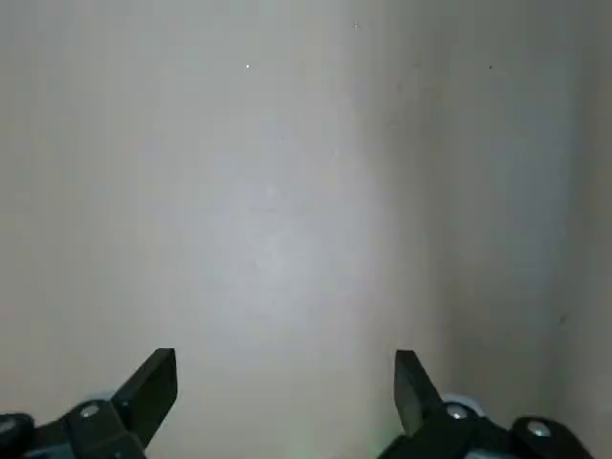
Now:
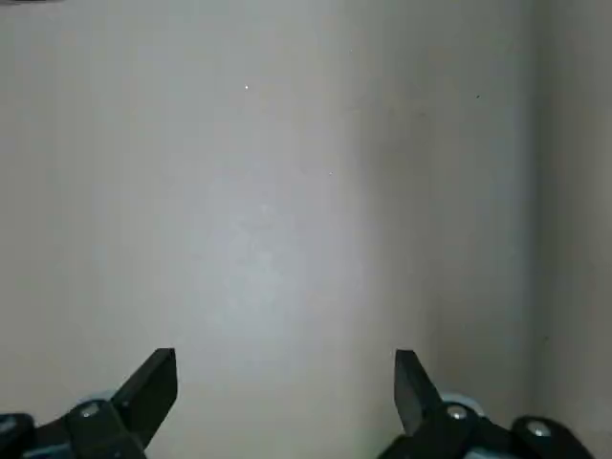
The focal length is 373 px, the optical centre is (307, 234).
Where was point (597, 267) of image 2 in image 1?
out of view
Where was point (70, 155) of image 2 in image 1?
[73, 142]
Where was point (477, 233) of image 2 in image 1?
[490, 212]
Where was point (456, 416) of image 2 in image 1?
on the gripper
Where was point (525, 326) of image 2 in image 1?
[541, 307]
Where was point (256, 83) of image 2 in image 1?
[257, 62]
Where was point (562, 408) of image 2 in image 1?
[580, 390]
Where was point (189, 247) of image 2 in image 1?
[195, 232]
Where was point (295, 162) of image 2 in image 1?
[299, 142]
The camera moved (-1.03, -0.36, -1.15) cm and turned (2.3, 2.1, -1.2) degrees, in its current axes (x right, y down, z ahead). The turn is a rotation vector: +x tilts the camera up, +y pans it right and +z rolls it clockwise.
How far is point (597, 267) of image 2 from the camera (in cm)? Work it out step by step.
In image 1: out of view, so can't triangulate
Depth by eye ≈ 56.8 cm
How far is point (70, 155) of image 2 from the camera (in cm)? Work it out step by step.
In image 1: (73, 142)
Lens distortion: small
With the camera's turn undone = (73, 142) rotated by (-2.3, -2.1, 1.2) degrees = (58, 151)
Parallax in x = 58 - 70 = -12 px
Pixels from centre = 58 - 307 = -249 px
Depth = (focal length * move right - pixels from centre * move ahead) / parallax = (373 * (-1.03) - (-249) * (-1.15)) / (-12) = (-384.19 - 286.35) / (-12) = -670.54 / (-12) = 55.9 cm
